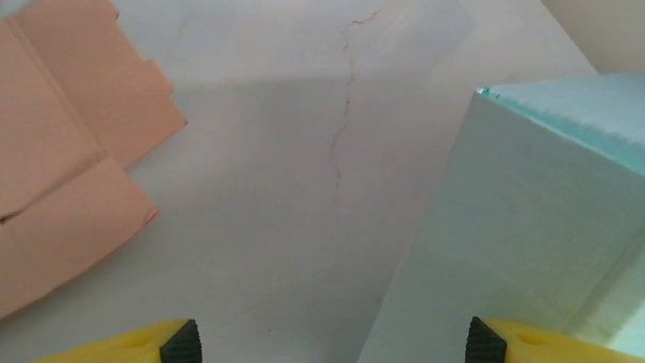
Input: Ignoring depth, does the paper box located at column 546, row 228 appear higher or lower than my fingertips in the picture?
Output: Higher.
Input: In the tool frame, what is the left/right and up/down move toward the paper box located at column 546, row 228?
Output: 44mm to the right, 25mm up.
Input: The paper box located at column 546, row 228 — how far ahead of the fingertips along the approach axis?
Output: 7mm.
